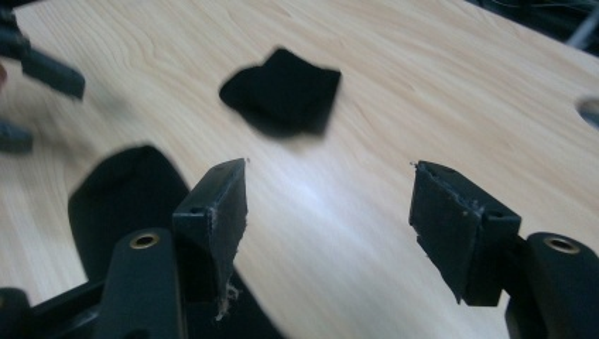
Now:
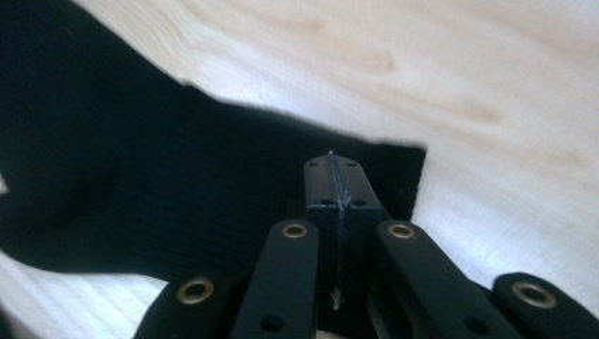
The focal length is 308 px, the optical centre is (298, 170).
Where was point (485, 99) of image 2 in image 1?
hidden
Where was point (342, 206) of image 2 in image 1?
moved
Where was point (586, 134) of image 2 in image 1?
out of view
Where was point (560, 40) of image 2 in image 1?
out of view
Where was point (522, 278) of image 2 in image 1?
on the gripper
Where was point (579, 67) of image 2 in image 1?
out of view
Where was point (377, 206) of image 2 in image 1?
on the gripper
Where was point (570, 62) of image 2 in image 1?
out of view
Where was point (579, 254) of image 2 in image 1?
out of view
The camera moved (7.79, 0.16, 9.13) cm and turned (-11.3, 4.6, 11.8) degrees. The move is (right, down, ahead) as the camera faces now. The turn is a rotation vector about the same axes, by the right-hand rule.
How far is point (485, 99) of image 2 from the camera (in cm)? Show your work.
Same point in image 1: hidden, so can't triangulate
Estimated depth ≈ 13.6 cm
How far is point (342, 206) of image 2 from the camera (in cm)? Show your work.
Same point in image 1: it moved, so can't triangulate
Estimated depth ≈ 7.9 cm
